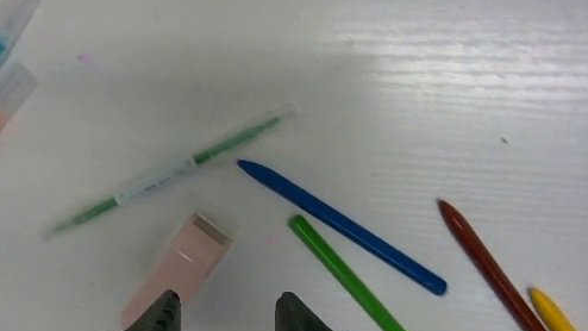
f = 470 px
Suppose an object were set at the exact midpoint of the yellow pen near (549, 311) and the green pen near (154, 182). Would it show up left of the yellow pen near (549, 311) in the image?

yes

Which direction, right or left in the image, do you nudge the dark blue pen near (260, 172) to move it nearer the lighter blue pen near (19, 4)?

left

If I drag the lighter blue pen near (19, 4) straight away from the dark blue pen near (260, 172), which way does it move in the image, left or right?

left

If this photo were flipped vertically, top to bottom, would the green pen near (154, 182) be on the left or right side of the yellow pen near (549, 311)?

left

